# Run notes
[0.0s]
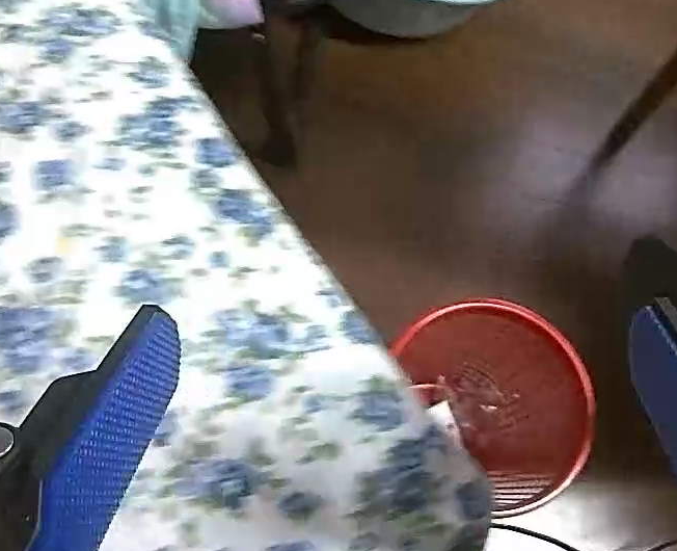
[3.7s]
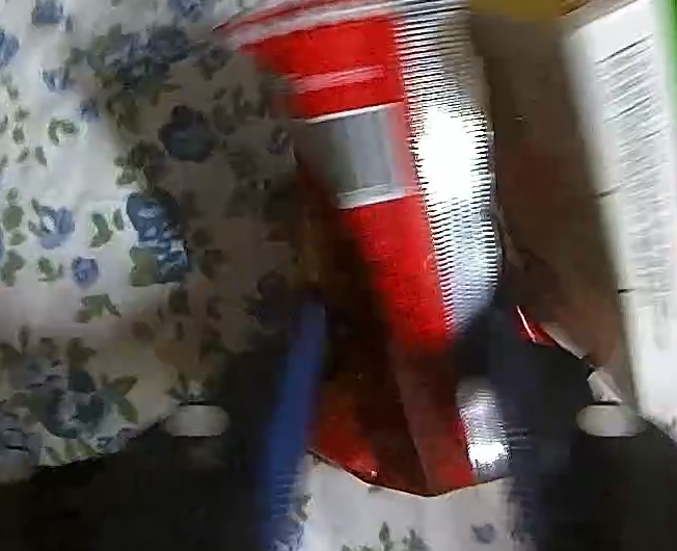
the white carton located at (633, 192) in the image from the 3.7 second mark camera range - 3.3 in
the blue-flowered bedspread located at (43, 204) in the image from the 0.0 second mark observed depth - 8.3 in
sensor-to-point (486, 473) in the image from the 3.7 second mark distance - 4.7 in
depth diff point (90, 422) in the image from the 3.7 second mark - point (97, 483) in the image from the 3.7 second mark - 2.4 in
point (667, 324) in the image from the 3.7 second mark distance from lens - 4.0 in
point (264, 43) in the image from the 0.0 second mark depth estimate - 24.4 in
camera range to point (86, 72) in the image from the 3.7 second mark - 6.2 in
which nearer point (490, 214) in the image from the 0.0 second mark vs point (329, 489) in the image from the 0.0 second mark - point (329, 489) in the image from the 0.0 second mark
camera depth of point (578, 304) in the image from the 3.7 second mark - 4.2 in
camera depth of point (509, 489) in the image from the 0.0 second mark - 23.2 in
